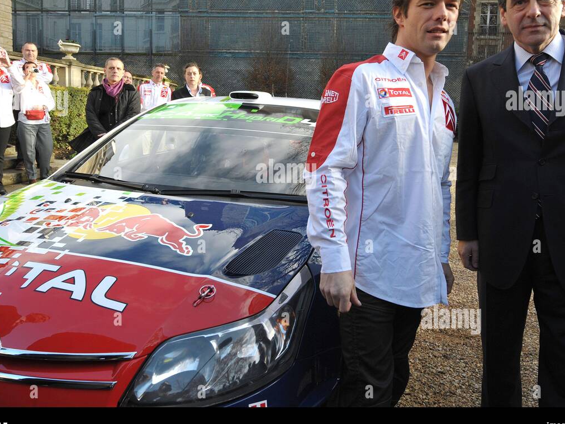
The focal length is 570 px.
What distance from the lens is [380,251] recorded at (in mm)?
2077

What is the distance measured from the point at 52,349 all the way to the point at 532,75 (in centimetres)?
202

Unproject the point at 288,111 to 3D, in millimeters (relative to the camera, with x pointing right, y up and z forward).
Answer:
(34, 622, 3531)

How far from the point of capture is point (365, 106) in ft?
6.68

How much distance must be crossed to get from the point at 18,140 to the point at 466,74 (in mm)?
7941

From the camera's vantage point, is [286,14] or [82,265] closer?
[82,265]

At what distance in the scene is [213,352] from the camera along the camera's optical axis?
194 centimetres

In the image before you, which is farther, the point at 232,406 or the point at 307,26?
the point at 307,26

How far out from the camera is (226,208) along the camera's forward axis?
2.76 metres

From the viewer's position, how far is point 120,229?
2552 millimetres

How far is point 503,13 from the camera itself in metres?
2.40

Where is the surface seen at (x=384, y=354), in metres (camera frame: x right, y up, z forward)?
(0.37, -0.52, 2.09)

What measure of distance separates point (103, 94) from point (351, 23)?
23.2m

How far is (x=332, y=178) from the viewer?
6.52ft

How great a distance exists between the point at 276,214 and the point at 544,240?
3.80 ft

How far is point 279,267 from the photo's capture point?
2.30m

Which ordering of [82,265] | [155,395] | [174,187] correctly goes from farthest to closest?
[174,187], [82,265], [155,395]

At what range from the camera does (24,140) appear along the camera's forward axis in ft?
26.4

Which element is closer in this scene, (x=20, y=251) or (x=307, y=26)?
(x=20, y=251)

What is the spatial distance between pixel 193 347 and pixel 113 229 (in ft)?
2.80

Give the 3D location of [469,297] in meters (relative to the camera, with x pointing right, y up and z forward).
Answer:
(1.58, -0.73, 4.87)

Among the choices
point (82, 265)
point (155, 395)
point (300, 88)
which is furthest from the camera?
point (300, 88)

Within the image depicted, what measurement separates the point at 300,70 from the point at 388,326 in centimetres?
2686
